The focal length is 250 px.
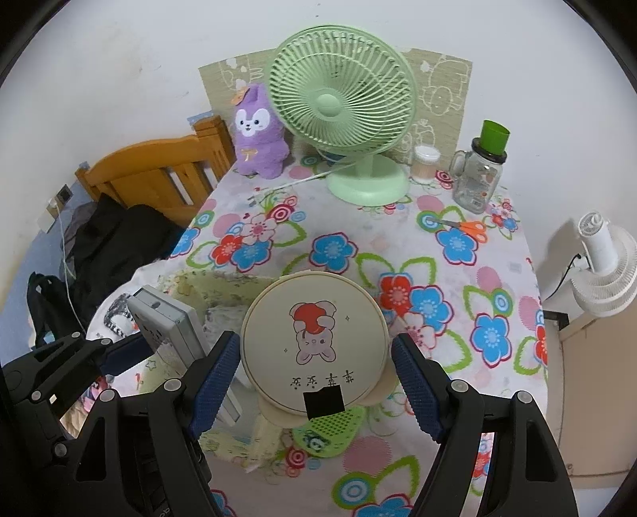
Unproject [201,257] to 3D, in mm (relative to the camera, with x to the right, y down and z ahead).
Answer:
(-215, -27, 423)

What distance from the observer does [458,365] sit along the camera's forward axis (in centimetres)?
27.4

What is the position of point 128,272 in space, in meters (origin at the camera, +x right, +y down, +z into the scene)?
(-0.645, 0.000, 0.659)

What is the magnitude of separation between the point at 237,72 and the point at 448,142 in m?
0.505

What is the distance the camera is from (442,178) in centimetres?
48.1

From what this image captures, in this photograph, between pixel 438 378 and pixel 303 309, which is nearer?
pixel 438 378

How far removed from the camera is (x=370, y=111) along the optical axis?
9.99 inches

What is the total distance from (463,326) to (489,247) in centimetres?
17.6

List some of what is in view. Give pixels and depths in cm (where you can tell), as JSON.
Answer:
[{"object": "box", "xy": [199, 282], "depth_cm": 29.5}, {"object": "round cream mirror", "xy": [315, 338]}, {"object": "cotton-swab jar", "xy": [424, 163], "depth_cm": 42.7}, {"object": "flowered table", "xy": [398, 247], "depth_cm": 38.9}, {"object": "wooden chair", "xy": [155, 171], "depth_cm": 65.6}, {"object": "green fan", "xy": [342, 107], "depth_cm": 25.9}]

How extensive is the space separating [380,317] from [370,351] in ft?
0.057

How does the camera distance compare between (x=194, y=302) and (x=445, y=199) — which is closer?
(x=194, y=302)

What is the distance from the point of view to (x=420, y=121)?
16.61 inches

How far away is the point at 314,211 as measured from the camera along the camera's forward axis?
1.485 feet

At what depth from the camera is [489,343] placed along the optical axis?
28.1 cm

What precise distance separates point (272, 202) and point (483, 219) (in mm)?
436

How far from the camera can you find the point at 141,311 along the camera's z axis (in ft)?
0.332

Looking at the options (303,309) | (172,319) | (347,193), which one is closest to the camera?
(172,319)

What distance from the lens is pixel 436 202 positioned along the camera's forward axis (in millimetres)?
438
